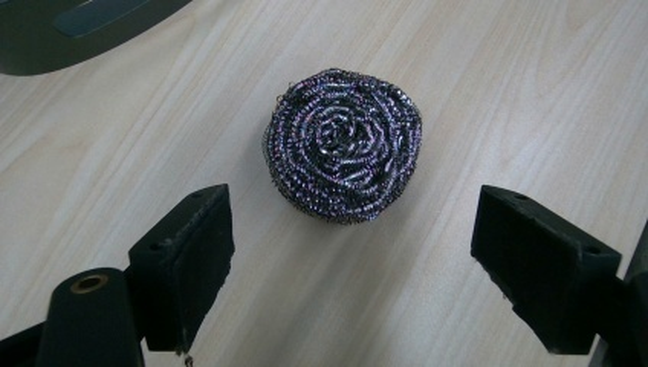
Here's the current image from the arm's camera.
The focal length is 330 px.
I'd like to know the width of the round steel-wool scourer.
5.4 centimeters
What's the distance from my viewpoint to the round steel-wool scourer?
11.3 centimeters
